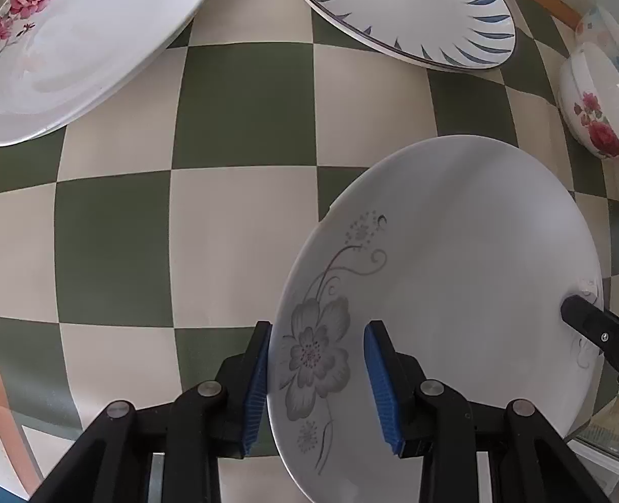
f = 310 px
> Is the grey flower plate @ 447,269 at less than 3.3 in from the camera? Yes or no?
no
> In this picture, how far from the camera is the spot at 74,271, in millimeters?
The camera is 144 mm from the spot at 74,271.
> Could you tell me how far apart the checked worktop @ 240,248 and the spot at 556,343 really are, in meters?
That's roughly 0.220 m.
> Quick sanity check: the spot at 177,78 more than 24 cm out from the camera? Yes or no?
no
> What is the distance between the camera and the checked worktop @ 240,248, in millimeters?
That's 159 mm.
